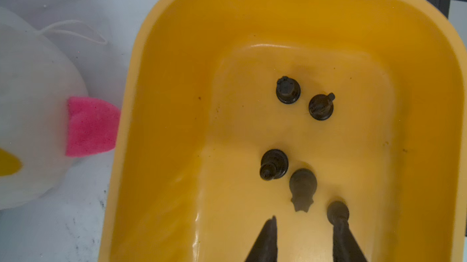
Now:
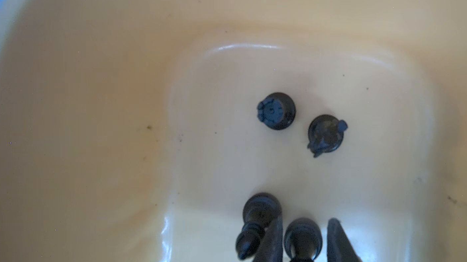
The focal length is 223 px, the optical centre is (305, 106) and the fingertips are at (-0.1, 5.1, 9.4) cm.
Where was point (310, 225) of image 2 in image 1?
[307, 172]
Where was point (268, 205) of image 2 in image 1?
[280, 155]
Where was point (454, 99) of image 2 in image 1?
[407, 85]
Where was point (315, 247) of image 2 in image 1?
[311, 184]
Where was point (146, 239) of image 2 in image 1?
[189, 178]
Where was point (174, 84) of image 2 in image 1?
[217, 70]
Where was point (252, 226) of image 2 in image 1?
[272, 162]
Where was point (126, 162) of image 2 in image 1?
[184, 119]
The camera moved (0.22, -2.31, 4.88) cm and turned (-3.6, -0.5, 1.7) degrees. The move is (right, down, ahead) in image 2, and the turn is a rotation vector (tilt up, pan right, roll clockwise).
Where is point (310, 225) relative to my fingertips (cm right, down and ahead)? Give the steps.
In image 1: (307, 172)
Lens distortion: small
Corrected for the turn = (307, 172) rotated by (3.6, 0.5, -1.7) degrees = (311, 157)
Disparity in y = 157 - 225 = -68 px
Pixels from centre = 157 - 106 = 51 px
Depth = (focal length × move down - pixels from centre × move ahead) / disparity = (223 × (-2.31) - 51 × 4.88) / (-68) = (-515.13 - 248.88) / (-68) = -764.01 / (-68) = 11.2 cm
Right of the camera ≈ 0.2 cm
Down from the camera ≈ 5.6 cm
Offset = (right, down, depth) - fingertips = (0.2, 5.6, 11.2) - (-0.1, 5.1, 9.4) = (0.3, 0.5, 1.8) cm
Is that point where the fingertips would close? maybe
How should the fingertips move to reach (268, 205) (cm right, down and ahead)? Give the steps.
In image 1: (280, 155)
Lens distortion: small
Corrected for the turn = (280, 155) rotated by (3.6, 0.5, -1.7) degrees = (283, 141)
Disparity in y = 141 - 205 = -64 px
Pixels from centre = 141 - 106 = 35 px
Depth = (focal length × move down - pixels from centre × move ahead) / disparity = (223 × (-2.31) - 35 × 4.88) / (-64) = (-515.13 - 170.8) / (-64) = -685.93 / (-64) = 10.7 cm
Right of the camera ≈ -1.8 cm
Down from the camera ≈ 4.4 cm
Offset = (right, down, depth) - fingertips = (-1.8, 4.4, 10.7) - (-0.1, 5.1, 9.4) = (-1.7, -0.7, 1.3) cm
Is that point where the fingertips would close? maybe
